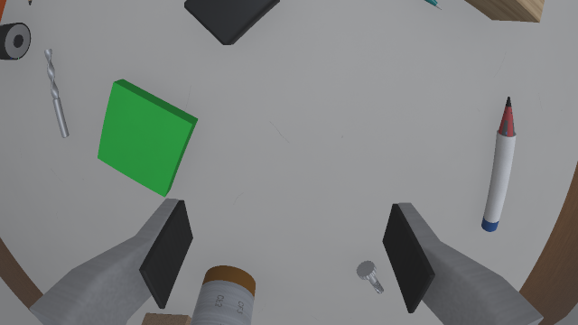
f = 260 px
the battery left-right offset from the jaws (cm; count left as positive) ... 18.0
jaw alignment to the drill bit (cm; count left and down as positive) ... [15.5, -3.5]
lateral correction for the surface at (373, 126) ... right
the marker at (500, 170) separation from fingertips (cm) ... 15.1
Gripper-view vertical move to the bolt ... down
